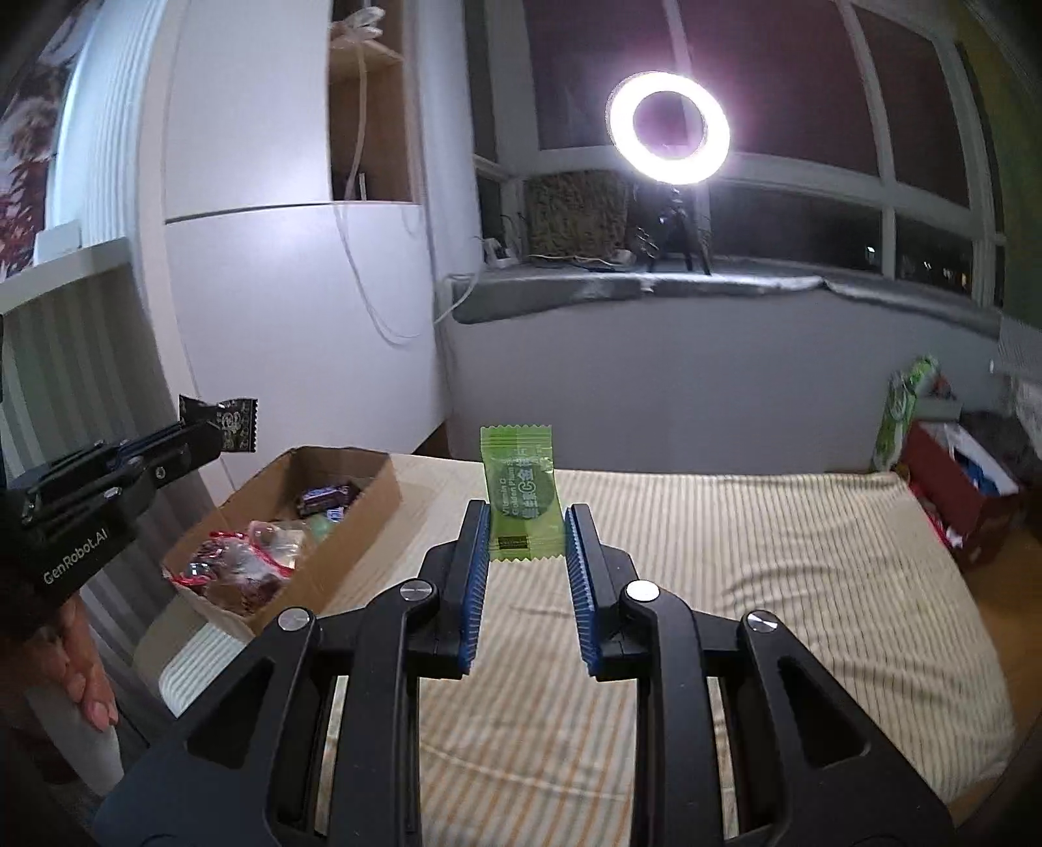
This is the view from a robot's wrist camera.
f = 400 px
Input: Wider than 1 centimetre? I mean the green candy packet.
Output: yes
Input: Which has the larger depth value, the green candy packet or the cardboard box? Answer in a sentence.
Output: Between the green candy packet and the cardboard box, the greater distance from the camera belongs to the cardboard box.
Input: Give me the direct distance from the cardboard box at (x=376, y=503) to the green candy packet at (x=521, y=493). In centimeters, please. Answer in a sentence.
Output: Measured point to point, the cardboard box and the green candy packet are 30.6 centimetres apart.
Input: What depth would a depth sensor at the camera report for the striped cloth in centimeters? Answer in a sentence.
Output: The striped cloth appears at a camera distance of 28.6 centimetres.
